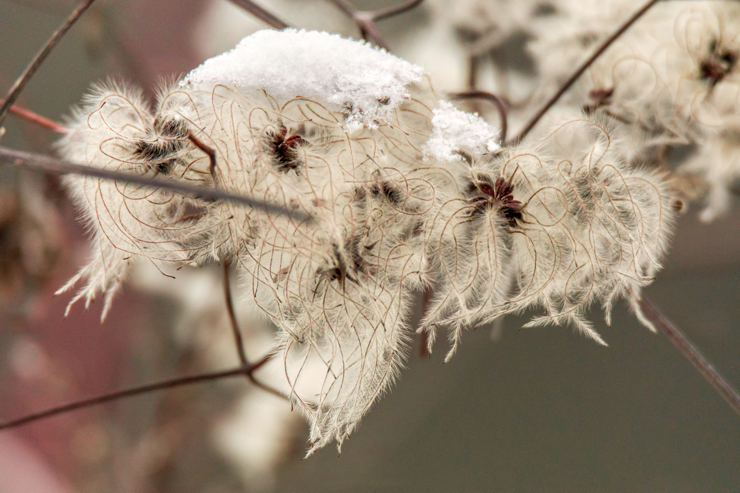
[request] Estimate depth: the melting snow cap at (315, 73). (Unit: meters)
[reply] Roughly 0.125 m
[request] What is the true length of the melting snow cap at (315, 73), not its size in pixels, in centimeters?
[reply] Roughly 4.5 cm
